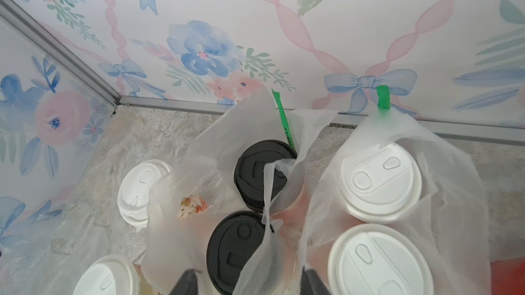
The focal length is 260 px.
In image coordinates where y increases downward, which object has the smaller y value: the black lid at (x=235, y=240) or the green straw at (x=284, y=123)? the green straw
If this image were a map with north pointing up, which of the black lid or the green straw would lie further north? the green straw
